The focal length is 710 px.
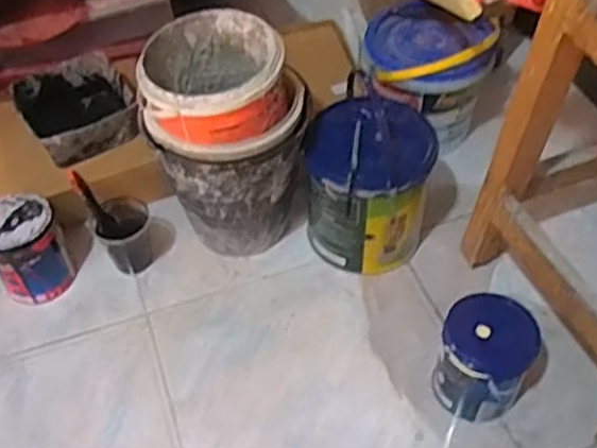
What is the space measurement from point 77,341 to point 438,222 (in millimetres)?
569

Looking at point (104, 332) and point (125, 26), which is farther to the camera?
point (125, 26)

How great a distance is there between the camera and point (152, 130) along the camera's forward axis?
90.4cm

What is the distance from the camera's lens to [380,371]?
0.955 meters

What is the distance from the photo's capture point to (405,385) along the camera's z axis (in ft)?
3.079

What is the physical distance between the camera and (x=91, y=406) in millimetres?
937

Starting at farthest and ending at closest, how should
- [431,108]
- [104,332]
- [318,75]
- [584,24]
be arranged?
[318,75] > [431,108] > [104,332] > [584,24]

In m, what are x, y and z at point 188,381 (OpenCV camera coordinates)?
(-0.149, 0.214, 0.959)

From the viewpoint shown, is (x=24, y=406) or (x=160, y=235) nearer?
(x=24, y=406)

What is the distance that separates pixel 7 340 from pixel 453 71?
2.467 ft

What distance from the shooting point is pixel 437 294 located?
40.24 inches

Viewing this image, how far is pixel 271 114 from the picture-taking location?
89.0 cm

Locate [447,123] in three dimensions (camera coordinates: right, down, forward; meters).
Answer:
(0.238, -0.160, 1.143)

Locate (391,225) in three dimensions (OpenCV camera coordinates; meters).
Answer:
(0.127, 0.002, 0.981)

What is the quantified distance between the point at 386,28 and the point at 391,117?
0.857 feet

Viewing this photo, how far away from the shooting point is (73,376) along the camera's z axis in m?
0.961

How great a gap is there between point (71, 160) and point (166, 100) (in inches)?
10.26

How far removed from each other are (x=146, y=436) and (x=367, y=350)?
0.314 meters

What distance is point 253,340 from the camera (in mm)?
996

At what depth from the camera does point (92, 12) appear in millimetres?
1168

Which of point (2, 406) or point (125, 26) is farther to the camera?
point (125, 26)

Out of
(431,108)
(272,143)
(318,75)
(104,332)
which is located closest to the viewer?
(272,143)

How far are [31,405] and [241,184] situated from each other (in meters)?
0.406
